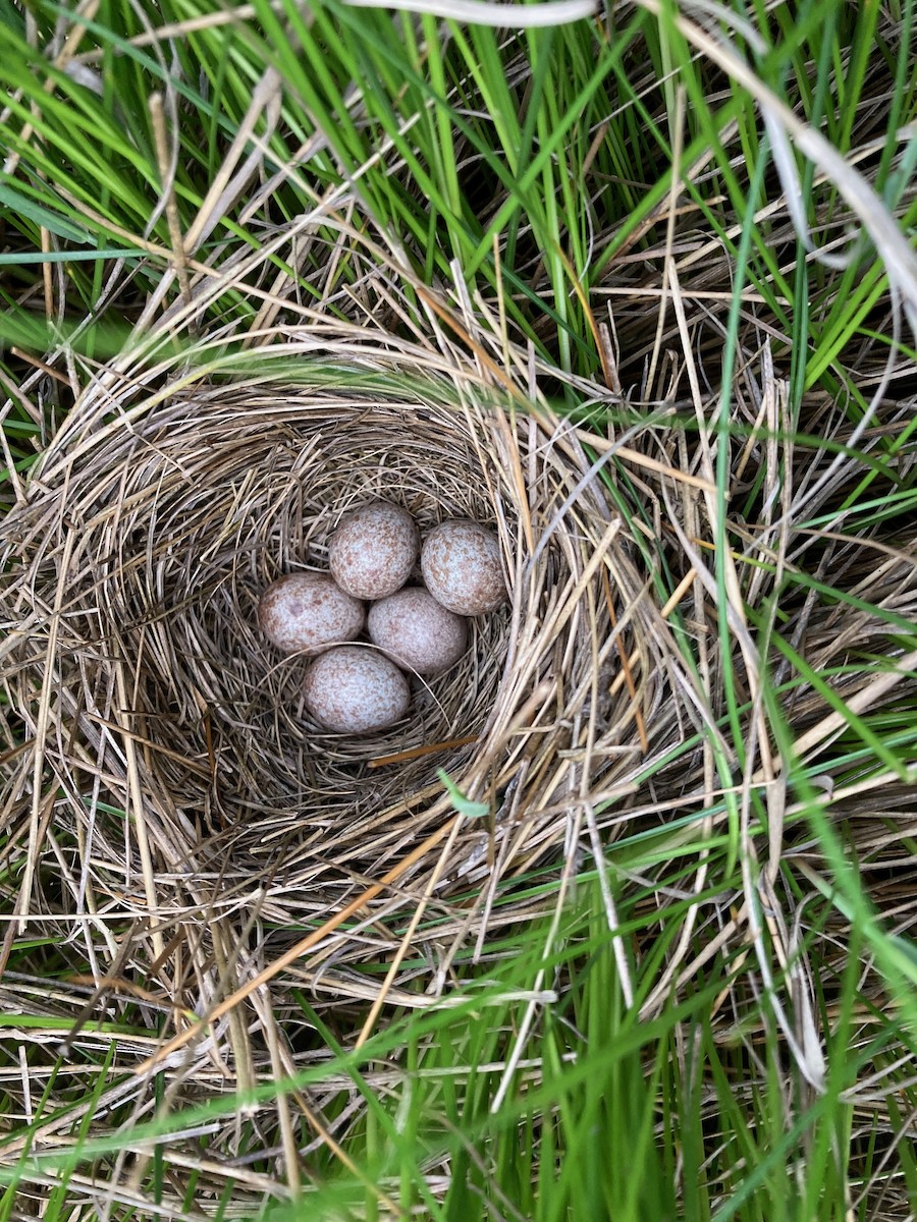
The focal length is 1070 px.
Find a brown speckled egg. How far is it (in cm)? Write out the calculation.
Position in the image: (355, 690)
Edges: (305, 682), (410, 699)
Span in pixels = sqrt((410 - 305)**2 + (699 - 682)**2) = 106 px
Real span ~ 2.0 cm
Distance = focal length * real span / span in pixels = 1070 * 2.0 / 106 = 20.2 cm
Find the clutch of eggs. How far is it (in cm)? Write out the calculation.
Position in the image: (390, 616)
Edges: (305, 682), (481, 525)
Span in pixels = sqrt((481 - 305)**2 + (682 - 525)**2) = 236 px
Real span ~ 4.4 cm
Distance = focal length * real span / span in pixels = 1070 * 4.4 / 236 = 19.9 cm
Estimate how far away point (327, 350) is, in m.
0.16
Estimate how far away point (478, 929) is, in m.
0.15
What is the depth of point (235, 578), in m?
0.20
